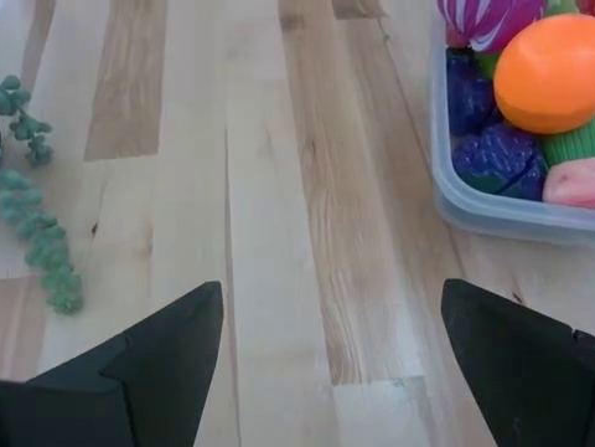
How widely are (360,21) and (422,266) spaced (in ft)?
0.669

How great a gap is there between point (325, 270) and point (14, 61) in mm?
275

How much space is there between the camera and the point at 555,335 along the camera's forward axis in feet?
0.234

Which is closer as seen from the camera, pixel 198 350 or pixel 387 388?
pixel 198 350

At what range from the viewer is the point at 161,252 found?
218 mm

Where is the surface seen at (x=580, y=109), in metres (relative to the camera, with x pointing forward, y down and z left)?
(0.173, -0.049, -0.122)

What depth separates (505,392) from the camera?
3.12 inches

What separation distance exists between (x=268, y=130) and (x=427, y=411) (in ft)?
0.595

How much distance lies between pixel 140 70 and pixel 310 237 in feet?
0.587

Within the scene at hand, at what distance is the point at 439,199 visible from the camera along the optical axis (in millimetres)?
187

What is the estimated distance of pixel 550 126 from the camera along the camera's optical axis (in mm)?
183

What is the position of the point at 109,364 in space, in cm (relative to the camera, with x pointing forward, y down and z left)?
(6.3, 2.2, 3.0)

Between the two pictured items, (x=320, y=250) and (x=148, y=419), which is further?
(x=320, y=250)

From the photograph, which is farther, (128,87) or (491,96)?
(128,87)

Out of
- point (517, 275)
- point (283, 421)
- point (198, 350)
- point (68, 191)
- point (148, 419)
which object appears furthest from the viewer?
point (68, 191)

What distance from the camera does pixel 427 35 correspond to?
11.95 inches

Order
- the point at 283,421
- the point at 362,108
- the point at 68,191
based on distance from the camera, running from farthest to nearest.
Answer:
1. the point at 362,108
2. the point at 68,191
3. the point at 283,421

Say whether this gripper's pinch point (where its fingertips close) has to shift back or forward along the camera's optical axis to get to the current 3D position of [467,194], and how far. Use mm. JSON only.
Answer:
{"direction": "forward", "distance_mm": 67}

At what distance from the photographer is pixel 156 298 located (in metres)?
0.206

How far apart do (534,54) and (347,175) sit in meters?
0.109

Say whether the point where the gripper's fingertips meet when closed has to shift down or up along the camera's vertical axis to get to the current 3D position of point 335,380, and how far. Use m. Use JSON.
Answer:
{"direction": "down", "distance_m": 0.054}

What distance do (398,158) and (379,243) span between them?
6.1cm

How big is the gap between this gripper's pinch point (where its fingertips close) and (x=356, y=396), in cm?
9.8

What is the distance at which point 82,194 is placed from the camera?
9.30 inches

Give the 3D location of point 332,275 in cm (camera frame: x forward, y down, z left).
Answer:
(21.2, 2.7, -1.9)

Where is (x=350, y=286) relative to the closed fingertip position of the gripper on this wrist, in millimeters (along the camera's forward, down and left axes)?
(100, 13, -17)

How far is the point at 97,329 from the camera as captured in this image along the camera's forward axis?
0.650 ft
